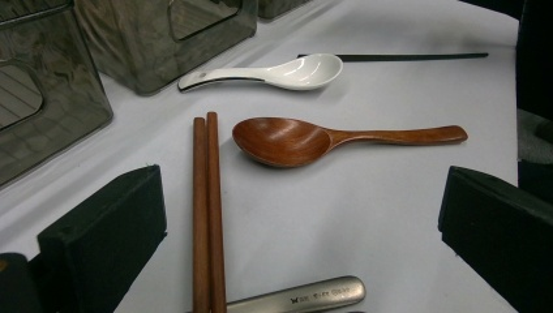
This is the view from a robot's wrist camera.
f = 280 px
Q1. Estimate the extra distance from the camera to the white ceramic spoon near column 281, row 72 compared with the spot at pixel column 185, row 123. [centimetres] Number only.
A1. 3.7

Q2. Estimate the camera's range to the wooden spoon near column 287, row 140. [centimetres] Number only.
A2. 18.5

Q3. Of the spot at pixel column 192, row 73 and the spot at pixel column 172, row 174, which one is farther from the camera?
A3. spot at pixel column 192, row 73

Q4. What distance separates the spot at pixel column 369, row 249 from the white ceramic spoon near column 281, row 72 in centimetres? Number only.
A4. 15.6

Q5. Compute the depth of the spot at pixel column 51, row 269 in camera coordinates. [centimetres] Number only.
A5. 5.0

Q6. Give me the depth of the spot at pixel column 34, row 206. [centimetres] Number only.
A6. 15.0

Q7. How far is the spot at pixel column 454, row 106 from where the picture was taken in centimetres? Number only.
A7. 26.1

